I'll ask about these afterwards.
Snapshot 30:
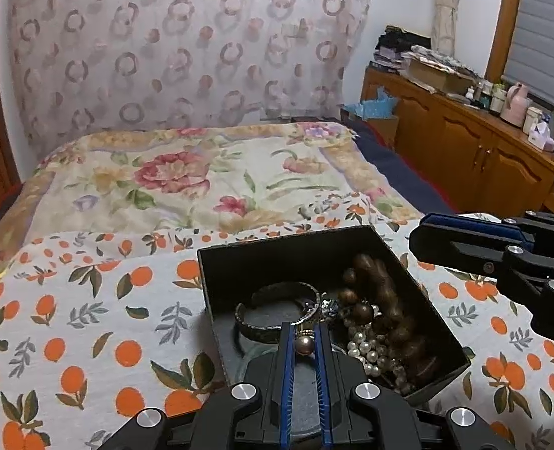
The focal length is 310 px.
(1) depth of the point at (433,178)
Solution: 5.1 ft
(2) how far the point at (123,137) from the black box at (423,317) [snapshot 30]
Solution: 4.2 ft
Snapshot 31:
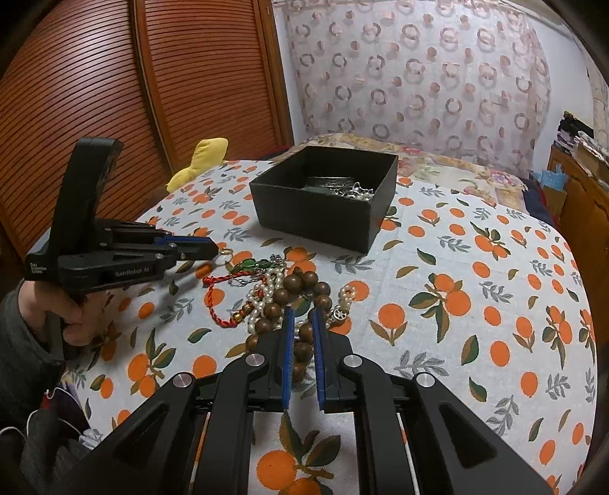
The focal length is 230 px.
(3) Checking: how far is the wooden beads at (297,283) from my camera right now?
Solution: 0.6 ft
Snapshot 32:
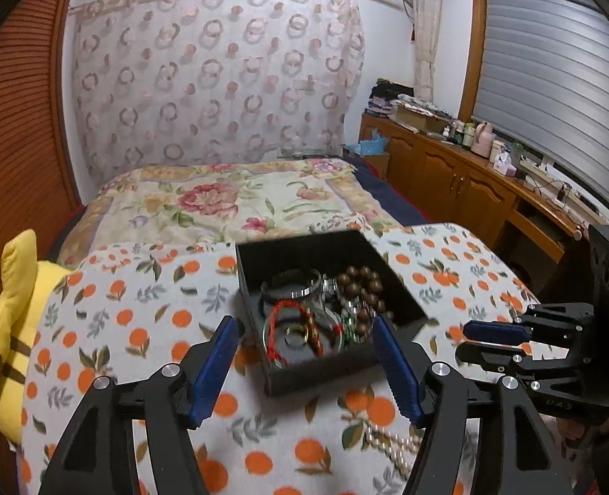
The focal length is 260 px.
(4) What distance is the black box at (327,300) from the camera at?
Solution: 0.8 ft
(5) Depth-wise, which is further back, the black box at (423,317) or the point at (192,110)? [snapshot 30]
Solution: the point at (192,110)
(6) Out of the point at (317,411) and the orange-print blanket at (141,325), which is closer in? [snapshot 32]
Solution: the point at (317,411)
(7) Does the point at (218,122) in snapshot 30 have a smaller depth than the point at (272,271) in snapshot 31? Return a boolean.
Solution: false
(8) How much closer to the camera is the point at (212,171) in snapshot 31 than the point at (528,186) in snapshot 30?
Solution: 1.8 ft
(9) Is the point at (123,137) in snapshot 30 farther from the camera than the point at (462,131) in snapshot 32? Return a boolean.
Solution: false
